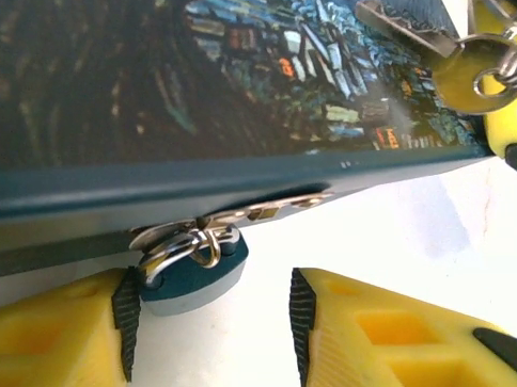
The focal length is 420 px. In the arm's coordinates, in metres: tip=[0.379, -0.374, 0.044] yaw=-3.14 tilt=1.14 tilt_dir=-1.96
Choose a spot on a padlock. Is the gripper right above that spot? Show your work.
Padlock: at (196, 285)
Where the gripper would land: (213, 288)
Error right in the picture: about -0.005 m
Error up in the picture: about 0.000 m
Picture right, in the arm's axes = (cos(yaw), sin(yaw)) = (cos(-3.14), sin(-3.14)) = (-1.000, -0.002)
Picture up, in the arm's axes = (-sin(yaw), cos(yaw)) = (0.002, -1.000)
Move = error right * picture right + error up * picture up = -0.005 * (-1.000, -0.002) + 0.000 * (0.002, -1.000) = (0.005, 0.000) m
New position = tip + move = (0.379, -0.374) + (0.005, 0.000) = (0.384, -0.374) m
Distance to move = sqrt(0.005^2 + 0.000^2) = 0.005 m
Lined up (within 0.02 m)? 0.005 < 0.02, so yes
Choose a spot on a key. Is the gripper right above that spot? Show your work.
Key: at (463, 75)
Where the gripper would land: (213, 288)
Error right in the picture: about 0.017 m
Error up in the picture: about 0.033 m
Picture right, in the arm's axes = (cos(yaw), sin(yaw)) = (cos(-3.14), sin(-3.14)) = (-1.000, -0.002)
Picture up, in the arm's axes = (-sin(yaw), cos(yaw)) = (0.002, -1.000)
Move = error right * picture right + error up * picture up = 0.017 * (-1.000, -0.002) + 0.033 * (0.002, -1.000) = (-0.017, -0.033) m
New position = tip + move = (0.379, -0.374) + (-0.017, -0.033) = (0.362, -0.407) m
Distance to move = sqrt((-0.017)^2 + (-0.033)^2) = 0.037 m
Lined up (within 0.02 m)? 0.037 >= 0.02, so no
